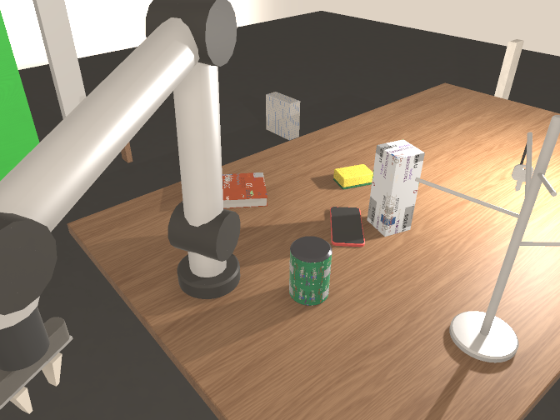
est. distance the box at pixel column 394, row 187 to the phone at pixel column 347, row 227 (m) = 0.146
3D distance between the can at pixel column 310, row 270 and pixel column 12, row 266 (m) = 0.501
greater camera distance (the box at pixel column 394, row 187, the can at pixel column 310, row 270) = box
